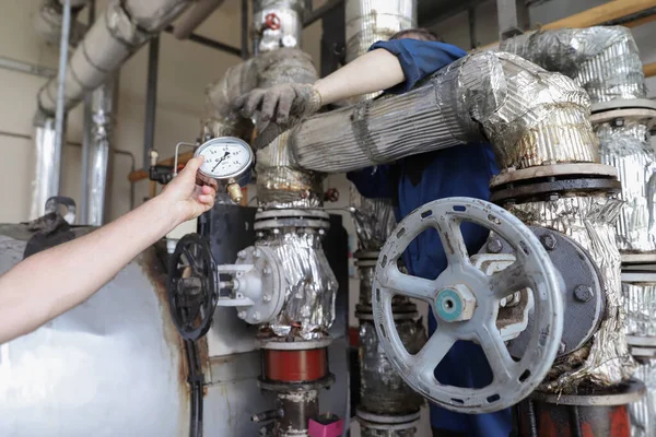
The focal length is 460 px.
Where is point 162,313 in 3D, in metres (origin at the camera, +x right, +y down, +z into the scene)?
(-0.37, 0.21, 1.05)

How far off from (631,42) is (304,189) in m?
0.76

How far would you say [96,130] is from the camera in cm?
234

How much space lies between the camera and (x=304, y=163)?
108 centimetres

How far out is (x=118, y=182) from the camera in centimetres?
276

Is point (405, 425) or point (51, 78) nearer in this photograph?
point (405, 425)

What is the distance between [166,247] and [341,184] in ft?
4.73

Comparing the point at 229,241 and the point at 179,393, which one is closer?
the point at 179,393

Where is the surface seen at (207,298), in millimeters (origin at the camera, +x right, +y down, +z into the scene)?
(-238, 158, 913)

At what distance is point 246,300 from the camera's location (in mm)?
1024

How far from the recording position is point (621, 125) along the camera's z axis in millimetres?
902

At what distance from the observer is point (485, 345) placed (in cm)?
57

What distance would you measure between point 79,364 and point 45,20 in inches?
86.0

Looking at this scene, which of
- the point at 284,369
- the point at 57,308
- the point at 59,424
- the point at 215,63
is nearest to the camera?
the point at 57,308

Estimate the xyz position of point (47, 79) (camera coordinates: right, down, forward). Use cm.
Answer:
(-156, -78, 259)

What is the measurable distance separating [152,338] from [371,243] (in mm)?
617

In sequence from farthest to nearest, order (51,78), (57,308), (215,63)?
(215,63) > (51,78) > (57,308)

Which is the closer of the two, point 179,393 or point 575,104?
point 575,104

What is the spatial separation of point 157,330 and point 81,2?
1.91 m

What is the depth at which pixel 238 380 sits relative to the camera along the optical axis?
3.77 feet

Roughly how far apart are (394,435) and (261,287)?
510mm

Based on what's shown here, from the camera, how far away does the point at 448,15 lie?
1.94 meters

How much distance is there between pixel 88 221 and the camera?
222 cm
